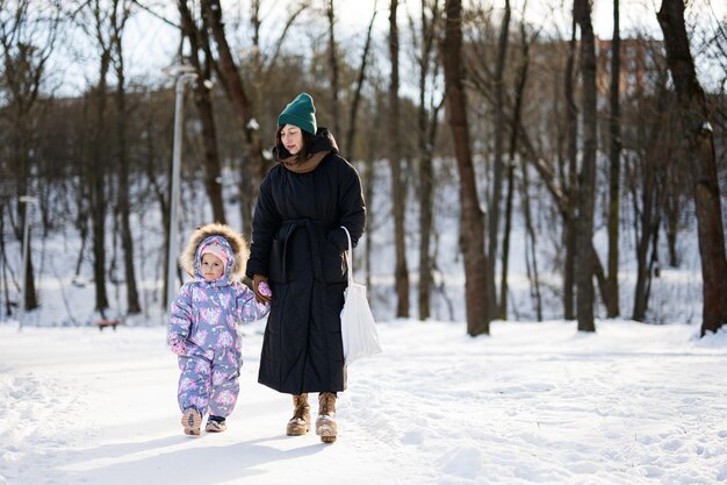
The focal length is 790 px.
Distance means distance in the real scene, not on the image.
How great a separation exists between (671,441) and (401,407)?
2.22 meters

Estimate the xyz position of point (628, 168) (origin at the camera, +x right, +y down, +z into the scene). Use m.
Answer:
(8.39, -2.35, 25.11)

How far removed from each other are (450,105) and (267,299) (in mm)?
9098

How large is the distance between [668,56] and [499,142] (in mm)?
7582

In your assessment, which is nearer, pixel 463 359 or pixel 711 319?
pixel 463 359

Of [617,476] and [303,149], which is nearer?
[617,476]

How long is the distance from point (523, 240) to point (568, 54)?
28.5 m

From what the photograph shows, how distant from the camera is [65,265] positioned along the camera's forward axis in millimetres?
42125

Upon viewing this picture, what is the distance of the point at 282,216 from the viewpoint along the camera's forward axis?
5.73m

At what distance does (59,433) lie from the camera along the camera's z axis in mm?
5594

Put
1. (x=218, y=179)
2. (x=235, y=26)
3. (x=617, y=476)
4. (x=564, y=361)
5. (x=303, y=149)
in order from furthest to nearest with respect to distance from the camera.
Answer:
(x=235, y=26), (x=218, y=179), (x=564, y=361), (x=303, y=149), (x=617, y=476)

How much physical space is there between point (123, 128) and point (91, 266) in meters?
17.9

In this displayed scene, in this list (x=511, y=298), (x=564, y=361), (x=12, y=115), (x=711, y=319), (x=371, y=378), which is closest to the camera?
(x=371, y=378)

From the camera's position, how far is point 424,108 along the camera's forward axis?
957 inches

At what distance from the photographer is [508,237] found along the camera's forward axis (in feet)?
73.6

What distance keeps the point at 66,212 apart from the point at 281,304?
3346 centimetres

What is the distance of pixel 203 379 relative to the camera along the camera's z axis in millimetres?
5633

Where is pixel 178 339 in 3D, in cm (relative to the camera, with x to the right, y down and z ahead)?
(-131, 68, 561)

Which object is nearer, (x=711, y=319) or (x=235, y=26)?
(x=711, y=319)

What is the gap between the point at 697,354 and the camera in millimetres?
10969

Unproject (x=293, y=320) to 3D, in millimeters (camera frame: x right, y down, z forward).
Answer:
(-487, 539, 5500)

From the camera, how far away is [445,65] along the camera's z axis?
1418cm

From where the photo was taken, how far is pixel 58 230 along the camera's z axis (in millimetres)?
38156
